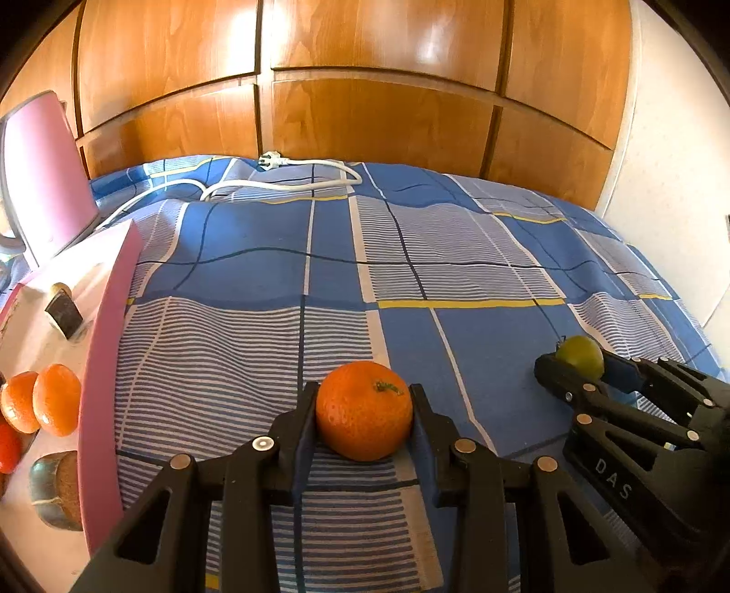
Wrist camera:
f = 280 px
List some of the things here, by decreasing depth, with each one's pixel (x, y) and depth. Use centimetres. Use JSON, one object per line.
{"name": "blue checkered cloth", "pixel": [241, 298], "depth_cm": 16.9}
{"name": "small orange fruit", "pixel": [364, 410], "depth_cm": 9.1}

